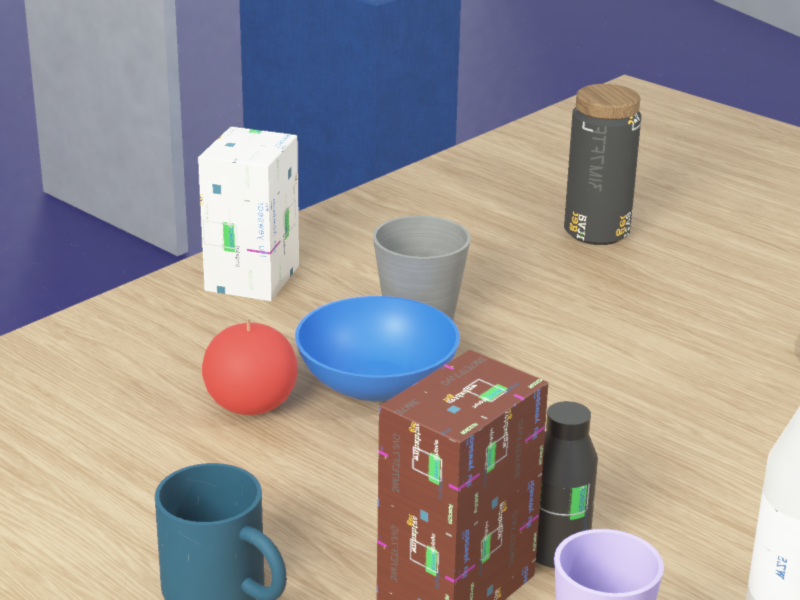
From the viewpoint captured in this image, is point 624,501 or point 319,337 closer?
point 624,501

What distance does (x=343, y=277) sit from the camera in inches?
58.70

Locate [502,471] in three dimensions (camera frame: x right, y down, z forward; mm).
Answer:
(66, 111, 1010)

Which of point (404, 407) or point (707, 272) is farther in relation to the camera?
point (707, 272)

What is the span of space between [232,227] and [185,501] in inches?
15.61

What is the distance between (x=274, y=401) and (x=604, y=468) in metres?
0.266

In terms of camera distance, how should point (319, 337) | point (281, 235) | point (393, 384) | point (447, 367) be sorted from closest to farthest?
point (447, 367), point (393, 384), point (319, 337), point (281, 235)

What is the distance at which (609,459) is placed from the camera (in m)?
1.226

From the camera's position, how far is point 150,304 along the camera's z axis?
1437 mm

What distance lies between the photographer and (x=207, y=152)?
140.6 cm

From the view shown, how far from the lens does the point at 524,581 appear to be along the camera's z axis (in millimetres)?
1086

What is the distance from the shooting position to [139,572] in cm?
109.2

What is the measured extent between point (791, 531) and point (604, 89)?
658mm

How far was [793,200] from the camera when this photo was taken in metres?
1.665

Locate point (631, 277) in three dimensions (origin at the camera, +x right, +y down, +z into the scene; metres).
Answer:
(0.222, -0.022, 1.501)

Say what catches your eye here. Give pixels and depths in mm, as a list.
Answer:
- mug (216, 546): 1025 mm

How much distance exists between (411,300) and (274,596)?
0.393 metres

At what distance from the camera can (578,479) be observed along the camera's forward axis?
3.507 feet
